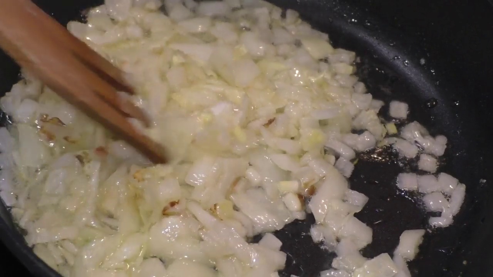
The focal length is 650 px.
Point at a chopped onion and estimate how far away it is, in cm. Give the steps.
Pixel: (457, 198)
Endpoints: (452, 215), (461, 184)
Size in the image = sqrt((461 - 452)**2 + (215 - 184)**2) = 32 px
Actual size ~ 1.3 cm
Depth = focal length * actual size / size in the image = 650 * 1.3 / 32 = 26.4 cm
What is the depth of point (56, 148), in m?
0.254
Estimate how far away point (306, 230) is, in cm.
25.0
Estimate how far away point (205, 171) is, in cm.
24.9
